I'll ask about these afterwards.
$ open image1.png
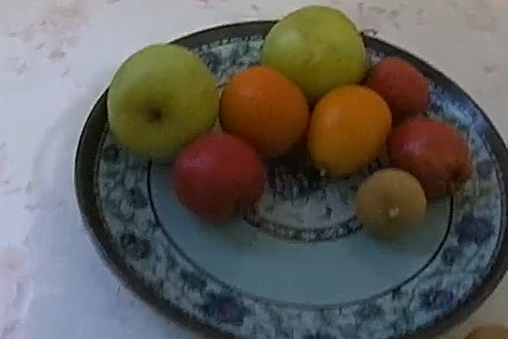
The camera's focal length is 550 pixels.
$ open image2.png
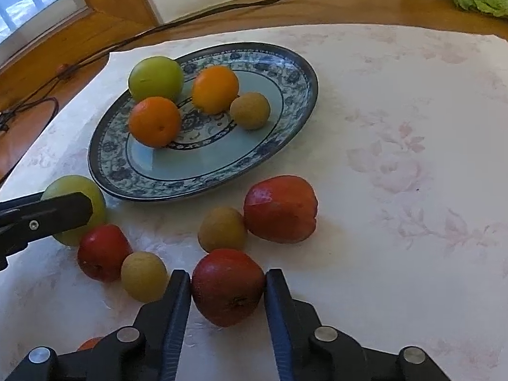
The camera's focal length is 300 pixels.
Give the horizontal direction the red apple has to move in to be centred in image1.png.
Left.

